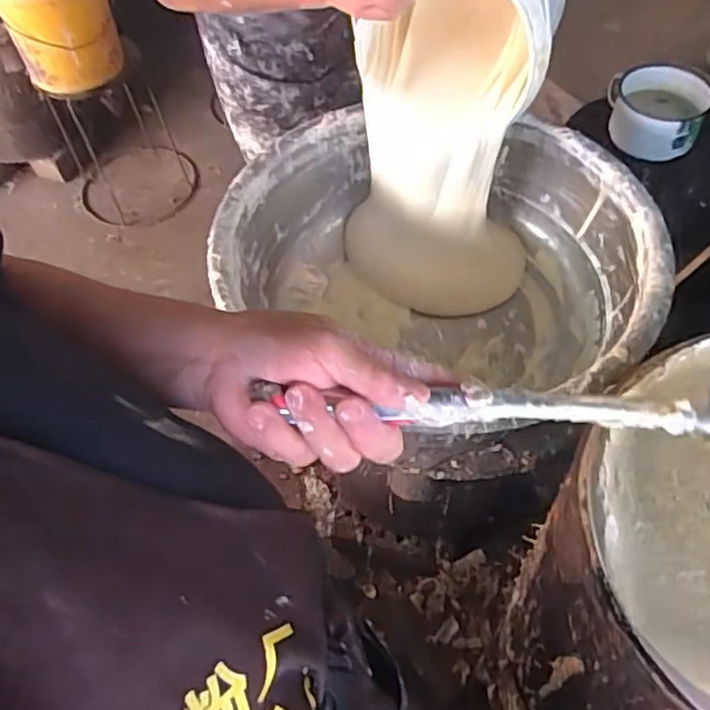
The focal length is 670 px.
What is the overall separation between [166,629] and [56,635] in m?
0.045

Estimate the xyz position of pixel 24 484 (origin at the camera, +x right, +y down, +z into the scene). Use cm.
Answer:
(-11.5, 4.5, 23.1)

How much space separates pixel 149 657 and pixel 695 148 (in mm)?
1161

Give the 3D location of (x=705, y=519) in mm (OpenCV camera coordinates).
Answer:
(268, 126, 506)

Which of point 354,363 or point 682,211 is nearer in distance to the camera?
point 354,363

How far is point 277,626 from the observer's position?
0.302m

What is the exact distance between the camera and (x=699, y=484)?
0.523 metres

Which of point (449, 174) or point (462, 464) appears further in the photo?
point (449, 174)

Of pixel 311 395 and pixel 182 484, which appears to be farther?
pixel 311 395

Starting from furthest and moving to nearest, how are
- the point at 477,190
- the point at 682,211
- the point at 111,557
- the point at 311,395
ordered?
1. the point at 682,211
2. the point at 477,190
3. the point at 311,395
4. the point at 111,557

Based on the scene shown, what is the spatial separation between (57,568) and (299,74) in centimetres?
107.3

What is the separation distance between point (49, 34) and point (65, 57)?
5.4 centimetres

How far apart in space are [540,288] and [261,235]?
448 millimetres

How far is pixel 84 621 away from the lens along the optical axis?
0.763 feet

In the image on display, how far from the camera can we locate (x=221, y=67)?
114.5 cm

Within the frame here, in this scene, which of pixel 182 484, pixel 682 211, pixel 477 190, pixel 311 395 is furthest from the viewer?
pixel 682 211

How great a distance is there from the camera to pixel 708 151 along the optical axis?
1.108m

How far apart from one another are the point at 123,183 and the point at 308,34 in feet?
3.673

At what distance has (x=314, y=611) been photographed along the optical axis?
0.336m

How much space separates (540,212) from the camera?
41.92 inches

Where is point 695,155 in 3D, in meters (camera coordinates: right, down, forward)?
(0.562, -0.329, 1.109)

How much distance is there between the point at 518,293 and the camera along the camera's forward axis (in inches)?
42.51

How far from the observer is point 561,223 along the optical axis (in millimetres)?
1051
